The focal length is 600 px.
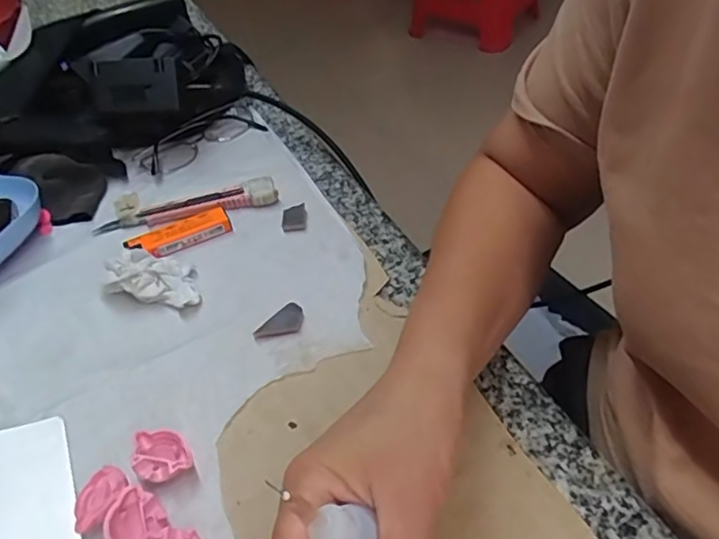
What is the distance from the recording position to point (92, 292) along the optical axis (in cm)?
43.4

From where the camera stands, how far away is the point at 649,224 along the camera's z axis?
0.26m

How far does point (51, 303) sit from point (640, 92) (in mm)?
397

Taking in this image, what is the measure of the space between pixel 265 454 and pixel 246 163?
0.28 m

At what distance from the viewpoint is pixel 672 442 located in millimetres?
293

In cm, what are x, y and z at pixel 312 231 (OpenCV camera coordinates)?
(-3.6, -2.9, 45.8)

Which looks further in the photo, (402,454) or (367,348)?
(367,348)

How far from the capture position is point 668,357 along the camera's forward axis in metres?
0.26

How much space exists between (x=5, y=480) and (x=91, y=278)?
16.0cm

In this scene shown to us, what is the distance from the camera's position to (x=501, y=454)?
1.051 feet

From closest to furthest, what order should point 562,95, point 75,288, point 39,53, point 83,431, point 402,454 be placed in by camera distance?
point 402,454 → point 562,95 → point 83,431 → point 75,288 → point 39,53

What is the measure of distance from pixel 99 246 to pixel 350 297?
0.697 ft

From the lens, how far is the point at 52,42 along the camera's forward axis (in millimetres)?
605

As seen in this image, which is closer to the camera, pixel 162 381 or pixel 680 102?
pixel 680 102

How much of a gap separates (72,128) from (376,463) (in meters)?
0.48

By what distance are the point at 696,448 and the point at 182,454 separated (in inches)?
10.23

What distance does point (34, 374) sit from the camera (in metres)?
0.38

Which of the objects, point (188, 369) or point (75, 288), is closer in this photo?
point (188, 369)

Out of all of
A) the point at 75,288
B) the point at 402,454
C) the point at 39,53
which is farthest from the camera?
the point at 39,53

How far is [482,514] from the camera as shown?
0.30m

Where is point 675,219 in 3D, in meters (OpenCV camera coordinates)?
(0.132, -0.021, 0.250)

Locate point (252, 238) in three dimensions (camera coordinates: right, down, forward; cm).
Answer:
(-8.2, -2.4, 46.0)

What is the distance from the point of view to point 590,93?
0.30m
